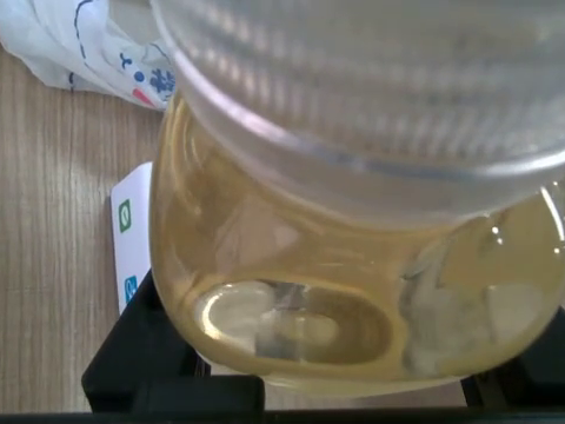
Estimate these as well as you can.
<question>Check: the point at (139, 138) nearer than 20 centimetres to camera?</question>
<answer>No</answer>
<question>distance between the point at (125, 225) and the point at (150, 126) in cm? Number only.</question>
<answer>9.3</answer>
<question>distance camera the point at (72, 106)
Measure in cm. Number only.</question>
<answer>25.8</answer>
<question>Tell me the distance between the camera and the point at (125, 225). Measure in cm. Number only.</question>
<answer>23.0</answer>
